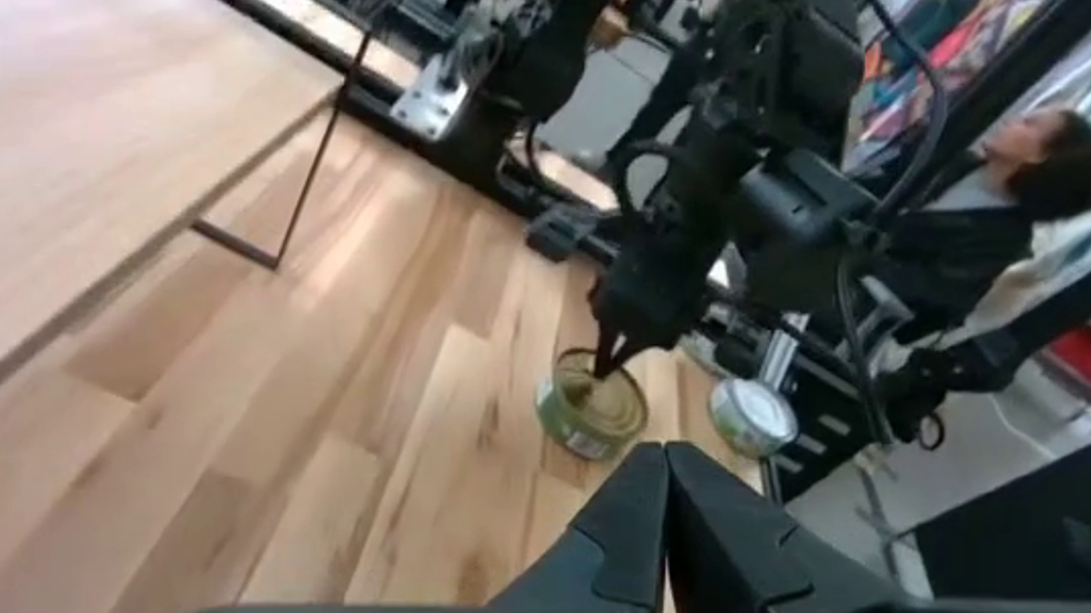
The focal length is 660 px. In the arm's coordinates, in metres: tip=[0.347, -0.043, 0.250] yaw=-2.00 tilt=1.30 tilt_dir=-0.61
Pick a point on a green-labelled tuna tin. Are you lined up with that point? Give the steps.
Green-labelled tuna tin: at (593, 412)
Going straight down, the gripper lands: below the image
Gap right in the image: about 0.115 m
Gap up in the image: about 0.282 m
Image right, in the arm's axes = (cos(yaw), sin(yaw)) = (cos(-2.00), sin(-2.00)) = (-0.416, -0.909)
Image up, in the arm's axes = (-sin(yaw), cos(yaw)) = (0.909, -0.416)
Move = gap right * image right + gap up * image up = 0.115 * (-0.416, -0.909) + 0.282 * (0.909, -0.416) = (0.208, -0.222) m
Target = tip + move = (0.347, -0.043) + (0.208, -0.222) = (0.555, -0.265) m
Length of the move = sqrt(0.208^2 + (-0.222)^2) = 0.304 m
Lined up (within 0.02 m)? 0.304 >= 0.02, so no
